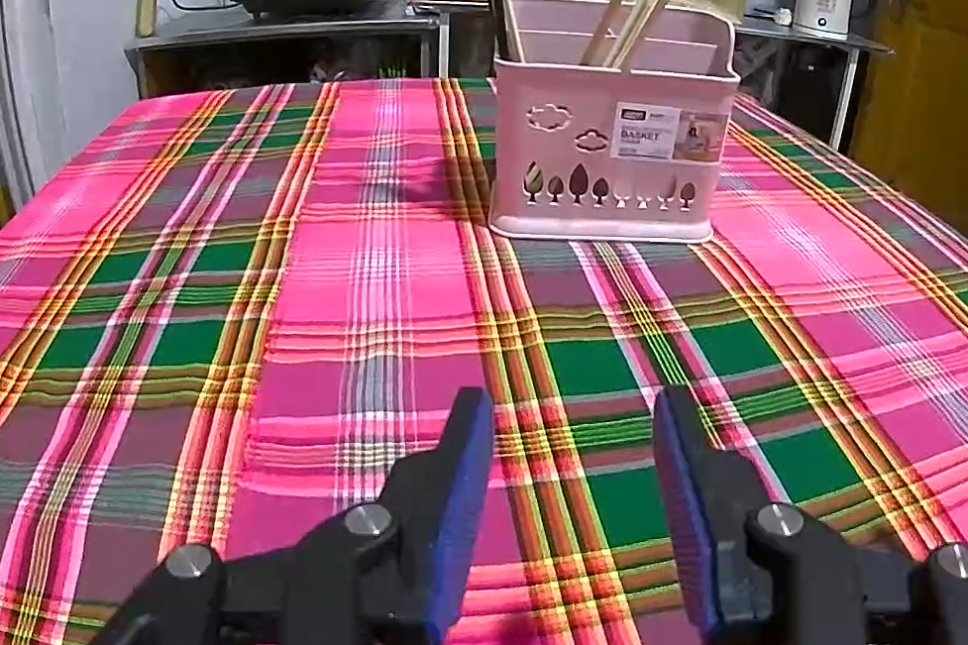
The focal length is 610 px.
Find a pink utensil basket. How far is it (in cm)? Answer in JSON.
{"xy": [603, 153], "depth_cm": 35.9}
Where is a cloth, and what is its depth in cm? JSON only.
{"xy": [251, 300], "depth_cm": 29.2}
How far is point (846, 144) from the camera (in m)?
1.582
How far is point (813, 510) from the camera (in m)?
0.208
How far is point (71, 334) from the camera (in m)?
0.244
